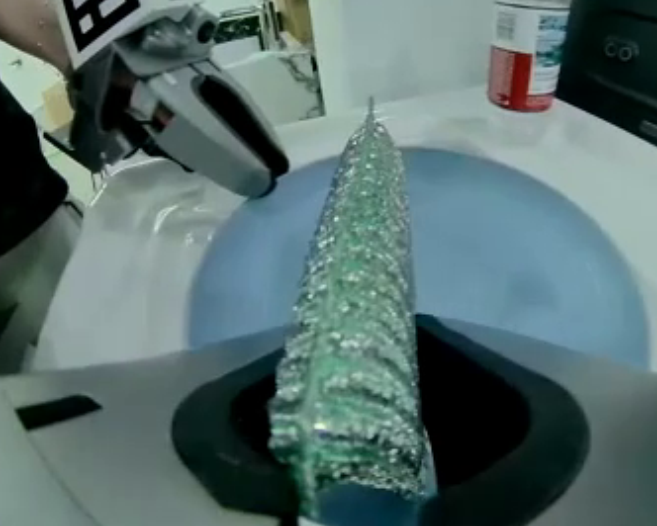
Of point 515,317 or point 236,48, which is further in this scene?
point 236,48

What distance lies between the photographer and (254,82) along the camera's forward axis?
53.7 cm

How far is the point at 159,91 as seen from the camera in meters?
0.146

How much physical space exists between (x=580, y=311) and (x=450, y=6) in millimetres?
355

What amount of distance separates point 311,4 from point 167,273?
44.8 centimetres

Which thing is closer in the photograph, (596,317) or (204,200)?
(596,317)

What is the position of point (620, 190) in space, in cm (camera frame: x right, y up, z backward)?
(22.3, 4.0, -16.1)

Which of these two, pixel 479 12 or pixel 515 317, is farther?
pixel 479 12

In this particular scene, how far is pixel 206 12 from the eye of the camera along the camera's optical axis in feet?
0.518

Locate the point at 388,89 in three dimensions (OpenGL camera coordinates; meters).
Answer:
(0.071, 0.212, -0.320)

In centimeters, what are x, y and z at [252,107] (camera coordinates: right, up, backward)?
(-6.5, 12.0, -21.7)

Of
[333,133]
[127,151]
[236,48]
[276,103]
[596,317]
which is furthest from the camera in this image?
[236,48]

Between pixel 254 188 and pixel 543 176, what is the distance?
0.741 feet

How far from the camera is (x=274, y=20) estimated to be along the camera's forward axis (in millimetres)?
602

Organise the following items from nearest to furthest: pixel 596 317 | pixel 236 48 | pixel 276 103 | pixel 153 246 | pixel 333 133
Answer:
pixel 596 317, pixel 153 246, pixel 333 133, pixel 276 103, pixel 236 48

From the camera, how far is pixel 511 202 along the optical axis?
192mm

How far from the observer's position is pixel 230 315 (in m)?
0.176

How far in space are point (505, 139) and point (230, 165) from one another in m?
0.242

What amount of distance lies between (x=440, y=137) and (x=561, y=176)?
119 millimetres

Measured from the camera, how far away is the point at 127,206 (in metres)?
0.257

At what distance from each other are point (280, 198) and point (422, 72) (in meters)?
0.261

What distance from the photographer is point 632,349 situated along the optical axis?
109 mm

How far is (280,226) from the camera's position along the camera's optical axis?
0.210 meters
